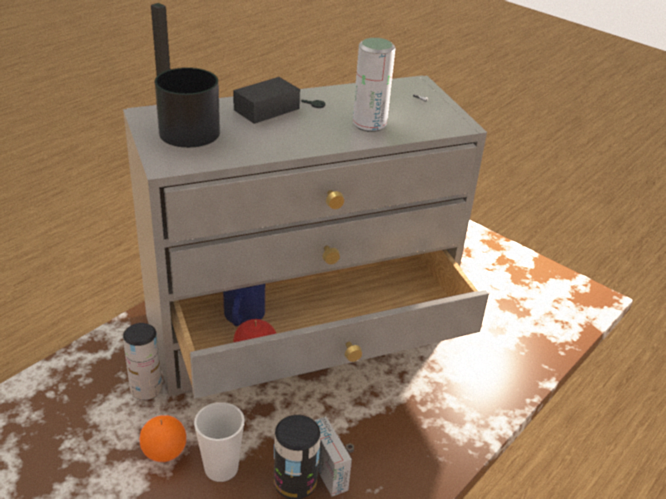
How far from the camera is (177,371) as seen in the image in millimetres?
1354

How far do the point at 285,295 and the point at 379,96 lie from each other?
0.394 metres

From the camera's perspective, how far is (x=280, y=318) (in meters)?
1.325

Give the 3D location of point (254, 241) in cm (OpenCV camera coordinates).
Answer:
(-11.8, -1.2, 118.6)

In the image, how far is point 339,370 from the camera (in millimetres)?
1403

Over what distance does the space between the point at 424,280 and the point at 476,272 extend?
264mm

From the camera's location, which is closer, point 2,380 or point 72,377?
point 72,377

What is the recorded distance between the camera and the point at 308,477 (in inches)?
45.57

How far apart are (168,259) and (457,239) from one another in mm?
484

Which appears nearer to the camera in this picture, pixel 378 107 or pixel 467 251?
pixel 378 107

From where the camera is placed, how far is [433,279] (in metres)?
1.433

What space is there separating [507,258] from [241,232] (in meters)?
0.732

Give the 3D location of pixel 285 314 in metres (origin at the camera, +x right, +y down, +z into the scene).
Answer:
(-0.080, 0.111, 1.332)

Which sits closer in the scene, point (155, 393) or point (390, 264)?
point (155, 393)

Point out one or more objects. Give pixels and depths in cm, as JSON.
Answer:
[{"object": "can", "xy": [296, 456], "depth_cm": 111.8}, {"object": "cup", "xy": [223, 450], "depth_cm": 114.6}, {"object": "box", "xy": [266, 100], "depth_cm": 120.9}]

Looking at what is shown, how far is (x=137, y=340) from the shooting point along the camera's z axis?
1245 mm

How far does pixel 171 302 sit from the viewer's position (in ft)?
4.164

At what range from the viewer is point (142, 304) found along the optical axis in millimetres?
1513
